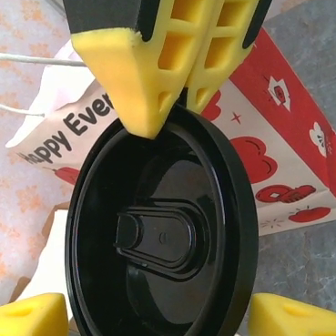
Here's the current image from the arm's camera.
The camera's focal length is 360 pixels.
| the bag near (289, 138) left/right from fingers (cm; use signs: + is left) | -10.5 |
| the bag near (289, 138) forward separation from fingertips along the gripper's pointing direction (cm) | 20.0 |
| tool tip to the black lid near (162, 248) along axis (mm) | 35 |
